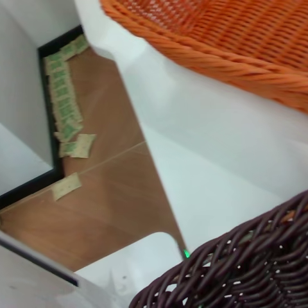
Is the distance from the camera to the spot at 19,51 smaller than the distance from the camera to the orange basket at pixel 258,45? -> no
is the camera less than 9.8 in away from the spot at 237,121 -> no
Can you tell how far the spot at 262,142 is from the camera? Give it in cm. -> Estimated at 31.3 cm.
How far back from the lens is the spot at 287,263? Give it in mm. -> Depth: 204 mm.
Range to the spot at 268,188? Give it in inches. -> Depth: 11.4 in.
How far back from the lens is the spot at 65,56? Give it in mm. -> About 1887 mm from the camera.
